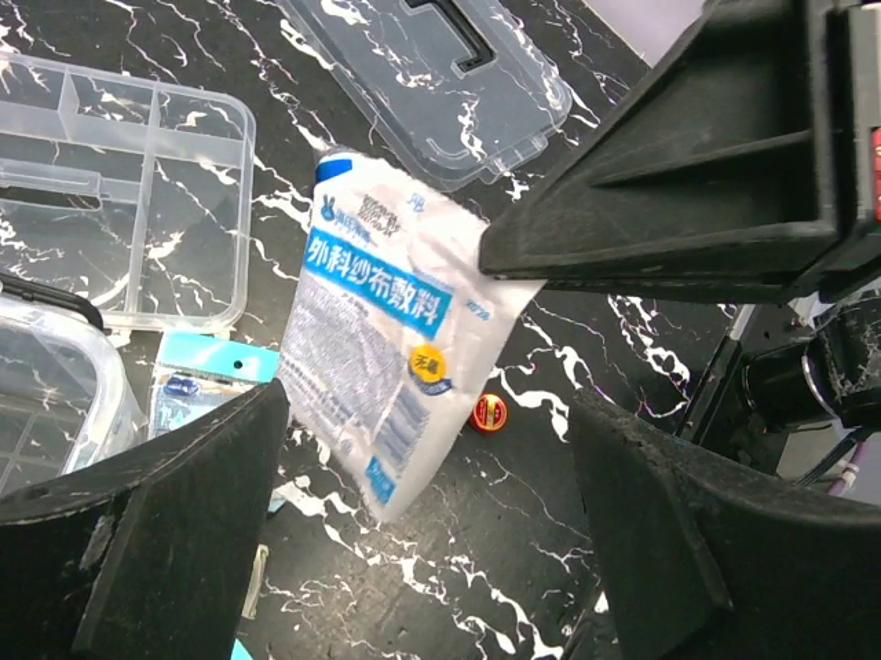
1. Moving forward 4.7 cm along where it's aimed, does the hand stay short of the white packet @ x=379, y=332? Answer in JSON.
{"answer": false}
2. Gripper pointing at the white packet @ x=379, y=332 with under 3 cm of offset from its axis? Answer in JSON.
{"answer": true}
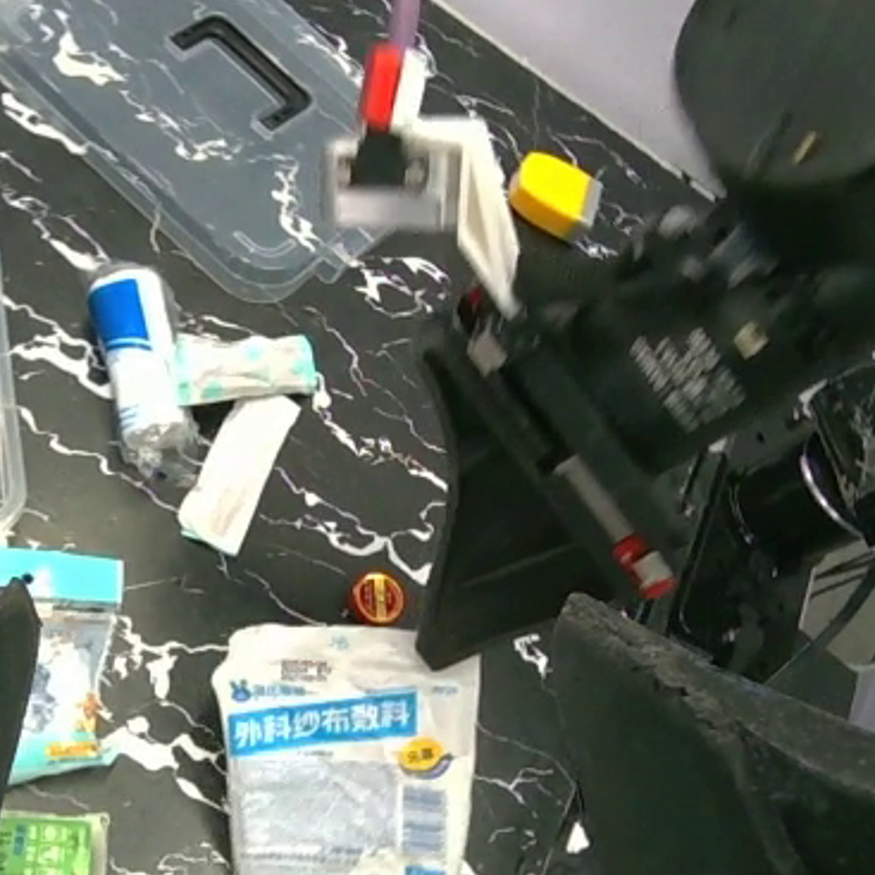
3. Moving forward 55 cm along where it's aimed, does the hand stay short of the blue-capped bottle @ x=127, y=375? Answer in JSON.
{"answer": false}
